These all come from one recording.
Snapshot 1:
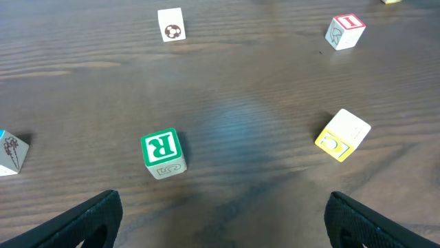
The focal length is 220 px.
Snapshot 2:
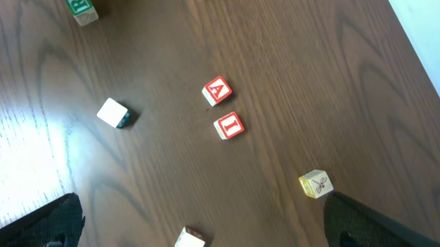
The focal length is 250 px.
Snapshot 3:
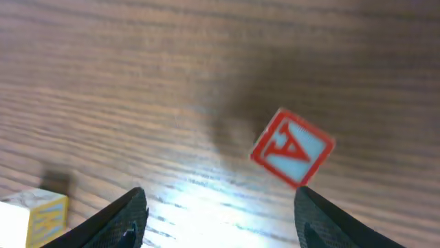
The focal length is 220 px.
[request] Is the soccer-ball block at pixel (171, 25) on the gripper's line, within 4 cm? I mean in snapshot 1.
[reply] no
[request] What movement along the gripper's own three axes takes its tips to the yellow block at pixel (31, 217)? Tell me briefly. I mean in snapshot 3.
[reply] Should be 12.2 cm left, 4.5 cm down and 3.3 cm forward.
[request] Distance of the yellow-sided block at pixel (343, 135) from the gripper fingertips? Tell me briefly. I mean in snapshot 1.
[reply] 14.2 cm in a straight line.
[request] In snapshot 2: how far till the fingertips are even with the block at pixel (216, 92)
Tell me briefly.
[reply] 26.7 cm in the pointing direction.
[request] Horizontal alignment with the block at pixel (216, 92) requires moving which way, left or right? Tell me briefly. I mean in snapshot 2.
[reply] Right, judging by the image.
